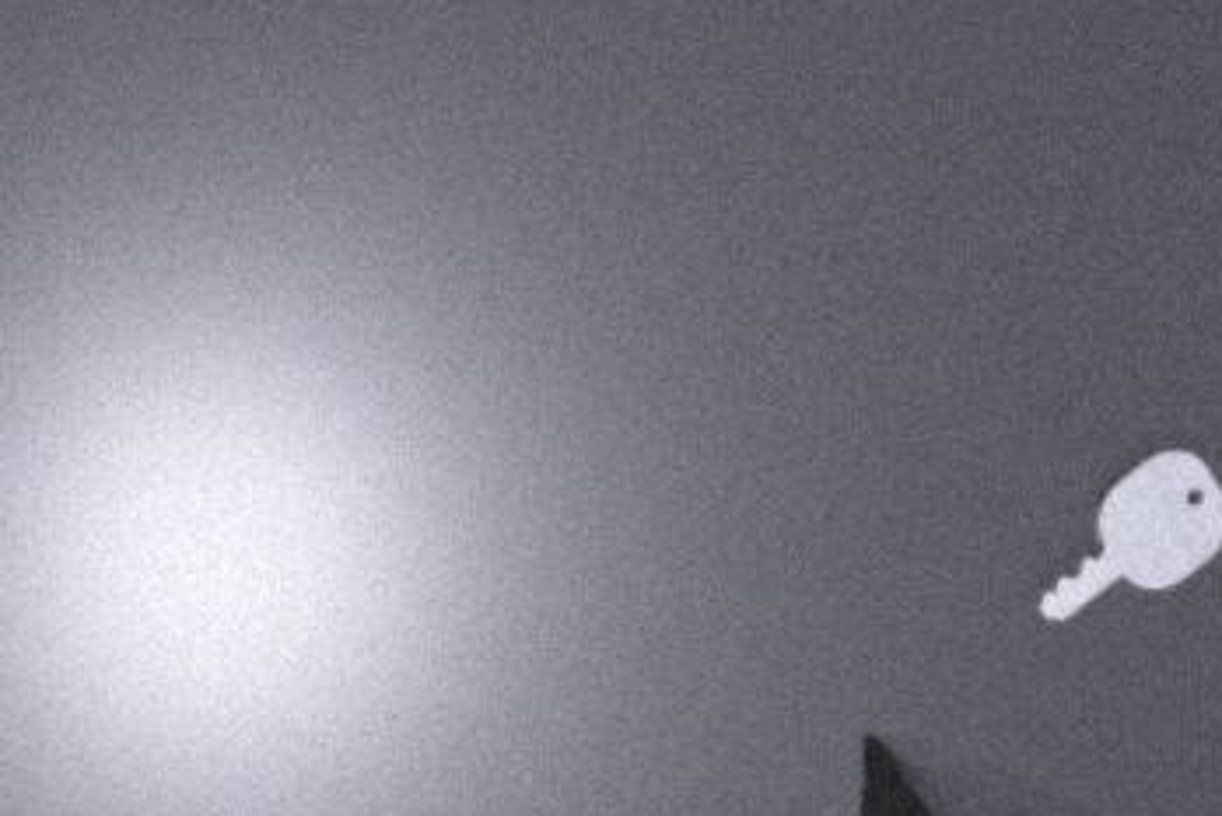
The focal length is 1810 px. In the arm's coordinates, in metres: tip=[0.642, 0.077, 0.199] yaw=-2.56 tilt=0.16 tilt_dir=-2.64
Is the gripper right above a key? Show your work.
Key: pixel (1146, 530)
Spot straight below the gripper: (186, 345)
Gap right in the picture ≈ 0.202 m
Gap up in the picture ≈ -0.046 m
Picture right, in the arm's axes = (cos(yaw), sin(yaw)) = (cos(-2.56), sin(-2.56)) = (-0.836, -0.549)
Picture up, in the arm's axes = (-sin(yaw), cos(yaw)) = (0.549, -0.836)
Move = gap right × picture right + gap up × picture up = 0.202 × (-0.836, -0.549) + (-0.046) × (0.549, -0.836) = (-0.194, -0.072) m
Target = tip + move = (0.642, 0.077) + (-0.194, -0.072) = (0.448, 0.005) m
Length of the move = √((-0.194)² + (-0.072)²) = 0.207 m
Lined up (within 0.02 m)? 0.207 ≥ 0.02, so no
